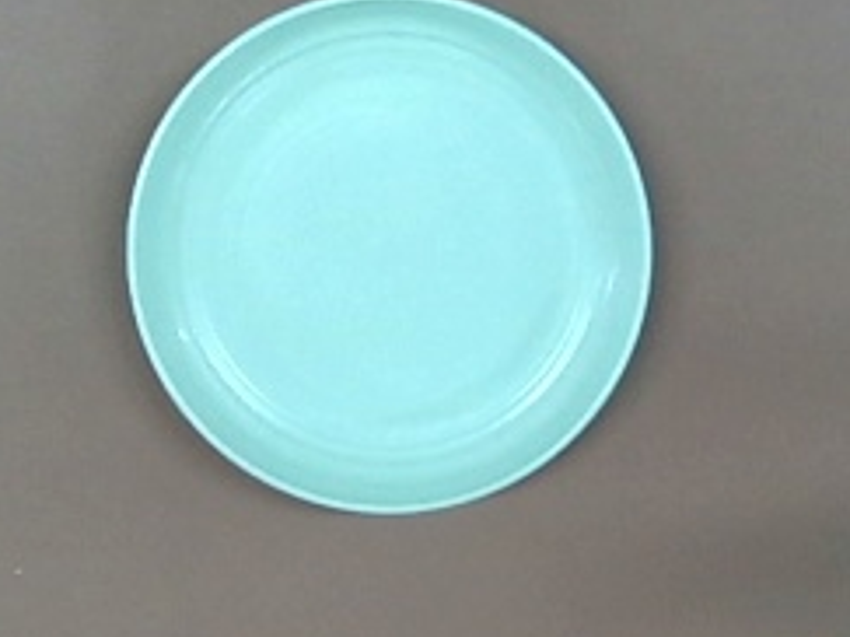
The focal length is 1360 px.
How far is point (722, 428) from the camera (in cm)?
55.2
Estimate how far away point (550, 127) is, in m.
0.52
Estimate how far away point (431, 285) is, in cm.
53.4
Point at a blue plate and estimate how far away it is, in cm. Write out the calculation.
Position in the image: (390, 215)
Endpoints: (131, 252), (648, 252)
Apparent size = 648 − 131 = 517 px
Actual size ≈ 19.6 cm
Distance = focal length × actual size / apparent size = 1360 × 19.6 / 517 = 51.6 cm
